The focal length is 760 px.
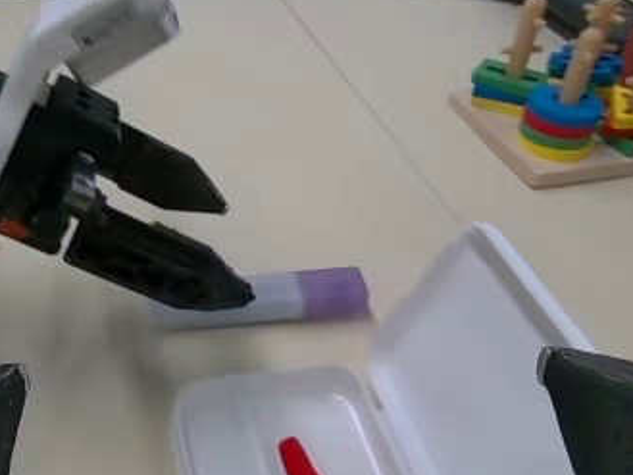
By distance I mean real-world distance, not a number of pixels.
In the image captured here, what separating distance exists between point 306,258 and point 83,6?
216 mm

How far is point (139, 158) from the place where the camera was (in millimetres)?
324

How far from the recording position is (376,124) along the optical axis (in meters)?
0.580

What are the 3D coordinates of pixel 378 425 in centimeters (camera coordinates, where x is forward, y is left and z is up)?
(33.0, -2.6, -8.2)

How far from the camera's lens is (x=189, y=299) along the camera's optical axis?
0.320m

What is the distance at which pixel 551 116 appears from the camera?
53.1cm

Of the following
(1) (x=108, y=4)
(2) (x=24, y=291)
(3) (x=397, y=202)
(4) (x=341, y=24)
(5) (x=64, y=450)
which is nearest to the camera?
(1) (x=108, y=4)

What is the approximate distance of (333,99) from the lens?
606 mm

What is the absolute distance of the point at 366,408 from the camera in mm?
340

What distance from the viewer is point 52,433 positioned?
0.316 metres

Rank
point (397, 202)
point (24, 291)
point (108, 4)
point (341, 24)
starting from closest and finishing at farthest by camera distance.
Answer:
point (108, 4) → point (24, 291) → point (397, 202) → point (341, 24)

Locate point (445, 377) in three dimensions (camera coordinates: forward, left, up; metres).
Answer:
(0.312, -0.051, -0.057)

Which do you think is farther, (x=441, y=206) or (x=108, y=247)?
(x=441, y=206)

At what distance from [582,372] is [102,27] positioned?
213 millimetres

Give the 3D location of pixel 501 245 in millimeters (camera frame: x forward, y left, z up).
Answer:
(307, -71, -4)

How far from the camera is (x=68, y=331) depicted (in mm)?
367

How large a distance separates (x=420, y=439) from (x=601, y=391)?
9.09 inches

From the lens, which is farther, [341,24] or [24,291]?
[341,24]

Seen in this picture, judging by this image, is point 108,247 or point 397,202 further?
point 397,202

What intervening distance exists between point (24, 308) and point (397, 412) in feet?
0.641

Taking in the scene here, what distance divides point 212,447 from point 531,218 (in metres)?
0.276

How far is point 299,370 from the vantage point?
36.0 centimetres

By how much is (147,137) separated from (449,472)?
185 millimetres
